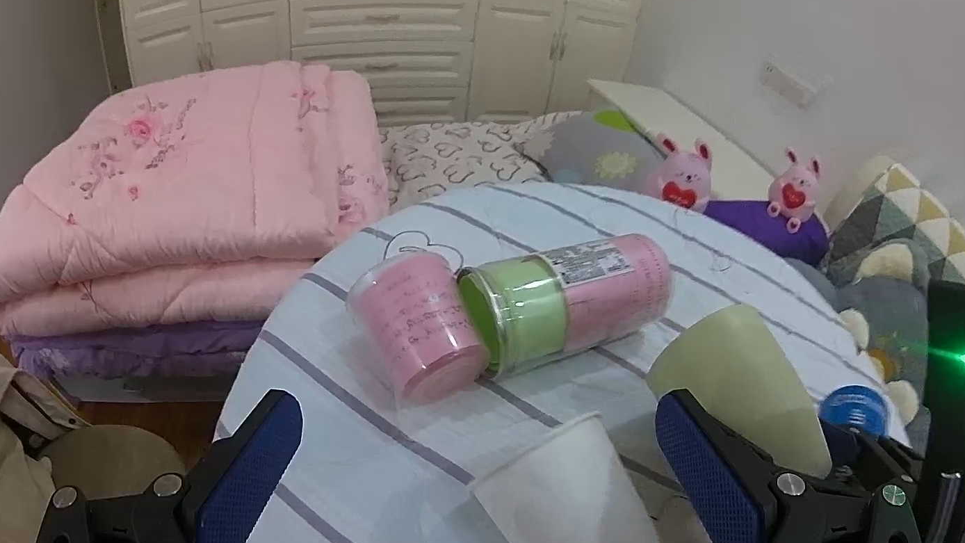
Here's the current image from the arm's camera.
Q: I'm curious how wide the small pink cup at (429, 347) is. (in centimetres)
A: 5.3 cm or so.
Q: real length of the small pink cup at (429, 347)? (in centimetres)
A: It's 8.0 cm long.
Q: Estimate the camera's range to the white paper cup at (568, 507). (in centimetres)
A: It's roughly 14.9 cm from the lens.
